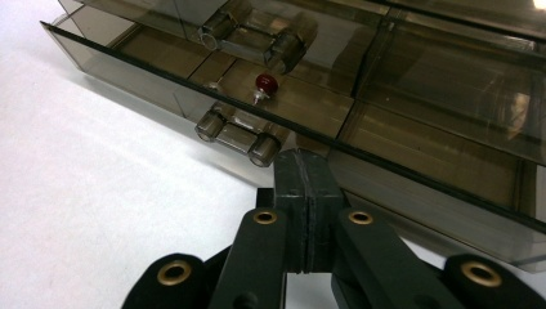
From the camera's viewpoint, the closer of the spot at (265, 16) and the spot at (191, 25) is the spot at (265, 16).
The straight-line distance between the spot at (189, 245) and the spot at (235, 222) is 0.019 m.
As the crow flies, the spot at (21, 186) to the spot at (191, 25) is 0.107 m.
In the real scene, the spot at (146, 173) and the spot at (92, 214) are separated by 0.027 m, point to point.
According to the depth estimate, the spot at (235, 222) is 0.113 m from the camera.
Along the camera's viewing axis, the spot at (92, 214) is 0.118 m out.
